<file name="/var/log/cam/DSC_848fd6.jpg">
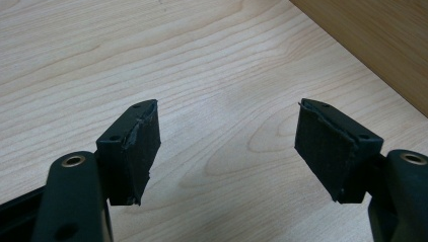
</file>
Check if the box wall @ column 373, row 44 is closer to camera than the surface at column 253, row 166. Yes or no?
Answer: No.
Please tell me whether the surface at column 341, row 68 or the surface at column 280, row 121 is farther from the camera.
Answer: The surface at column 341, row 68.
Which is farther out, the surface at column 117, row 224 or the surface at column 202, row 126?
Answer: The surface at column 202, row 126.
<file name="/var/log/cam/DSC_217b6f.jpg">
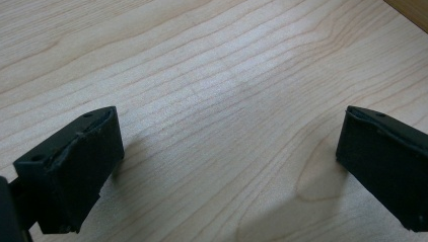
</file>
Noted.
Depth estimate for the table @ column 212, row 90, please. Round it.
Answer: 11 centimetres.
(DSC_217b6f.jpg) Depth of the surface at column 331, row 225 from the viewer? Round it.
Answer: 8 centimetres.
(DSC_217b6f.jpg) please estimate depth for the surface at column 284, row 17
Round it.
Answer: 13 centimetres.
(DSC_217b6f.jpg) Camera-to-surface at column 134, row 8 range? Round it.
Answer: 13 centimetres.
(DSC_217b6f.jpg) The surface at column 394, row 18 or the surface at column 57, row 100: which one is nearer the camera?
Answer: The surface at column 57, row 100.
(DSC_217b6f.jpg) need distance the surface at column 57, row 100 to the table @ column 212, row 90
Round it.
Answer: 7 centimetres.
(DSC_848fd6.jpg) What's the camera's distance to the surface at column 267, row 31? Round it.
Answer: 19 centimetres.
